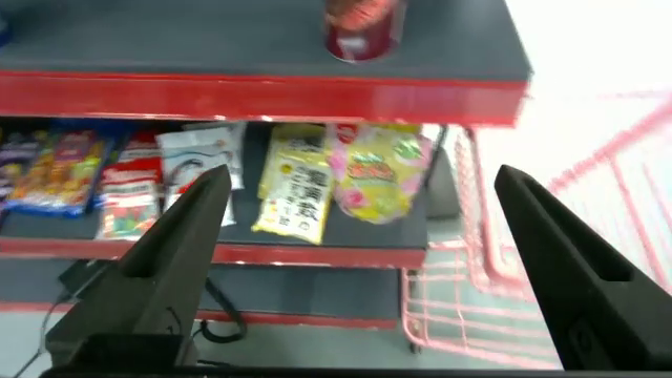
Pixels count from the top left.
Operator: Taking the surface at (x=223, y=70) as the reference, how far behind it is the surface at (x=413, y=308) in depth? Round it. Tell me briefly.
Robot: 72 cm.
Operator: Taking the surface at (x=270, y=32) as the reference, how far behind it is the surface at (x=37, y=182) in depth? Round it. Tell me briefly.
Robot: 38 cm.
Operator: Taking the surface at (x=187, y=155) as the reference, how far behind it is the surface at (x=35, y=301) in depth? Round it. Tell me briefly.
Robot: 29 cm.
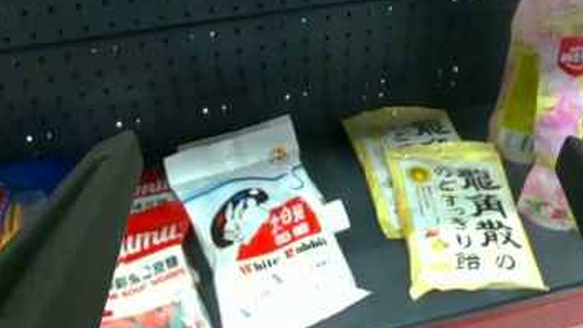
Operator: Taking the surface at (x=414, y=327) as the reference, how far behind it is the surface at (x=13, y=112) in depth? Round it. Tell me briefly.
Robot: 9 cm.
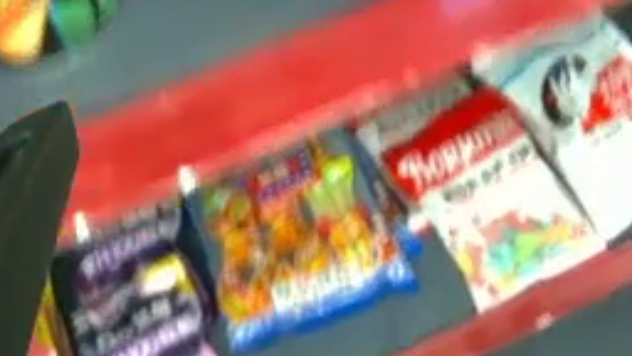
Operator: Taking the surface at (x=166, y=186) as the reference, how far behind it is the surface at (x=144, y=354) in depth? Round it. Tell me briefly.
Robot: 36 cm.
